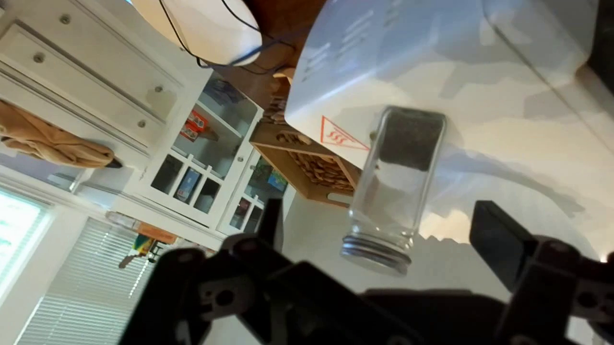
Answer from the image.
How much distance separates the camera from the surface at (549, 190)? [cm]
26.4 centimeters
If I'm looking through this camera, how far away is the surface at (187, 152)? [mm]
1884 millimeters
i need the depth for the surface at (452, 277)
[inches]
66.3 inches
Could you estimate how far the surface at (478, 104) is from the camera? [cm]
20.7 centimeters
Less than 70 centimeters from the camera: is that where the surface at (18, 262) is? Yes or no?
no
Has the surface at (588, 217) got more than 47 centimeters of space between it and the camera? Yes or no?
no
